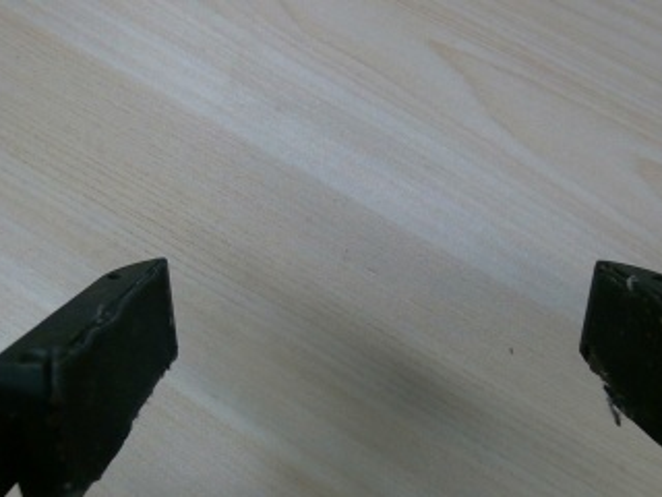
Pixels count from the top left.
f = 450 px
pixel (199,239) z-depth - 149 millimeters.
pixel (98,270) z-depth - 146 millimeters.
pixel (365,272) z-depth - 148 millimeters.
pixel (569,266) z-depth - 150 millimeters.
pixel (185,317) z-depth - 143 millimeters.
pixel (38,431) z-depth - 59 millimeters.
